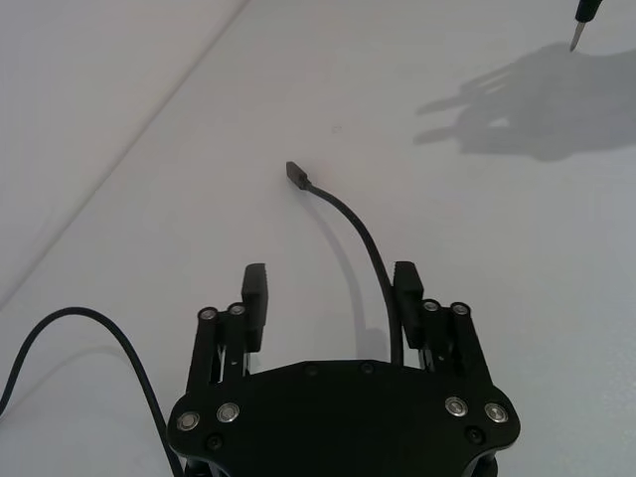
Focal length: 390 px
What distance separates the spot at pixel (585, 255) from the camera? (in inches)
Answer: 7.7in.
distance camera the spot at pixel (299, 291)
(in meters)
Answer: 0.241m.
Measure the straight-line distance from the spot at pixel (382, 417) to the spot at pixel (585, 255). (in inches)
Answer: 6.2in.
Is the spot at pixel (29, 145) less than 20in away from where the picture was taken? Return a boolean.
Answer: True
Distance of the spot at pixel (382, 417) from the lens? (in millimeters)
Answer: 98mm.
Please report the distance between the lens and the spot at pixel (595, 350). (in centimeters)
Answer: 17.3cm.
